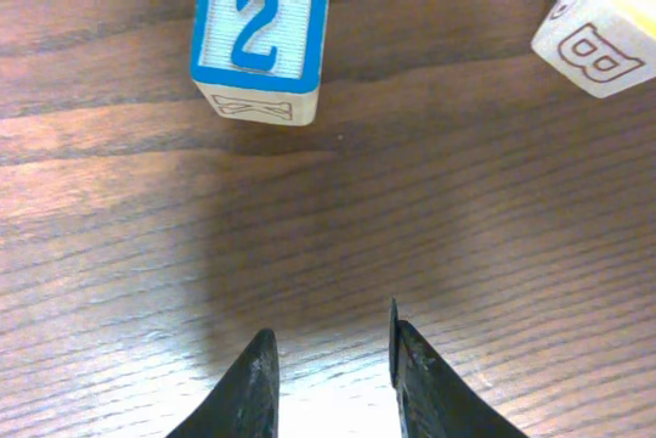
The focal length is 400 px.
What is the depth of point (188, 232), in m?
0.12
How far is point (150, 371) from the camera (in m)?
0.12
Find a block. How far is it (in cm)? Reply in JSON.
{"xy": [259, 37], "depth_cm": 9.1}
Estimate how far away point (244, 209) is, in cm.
12.0
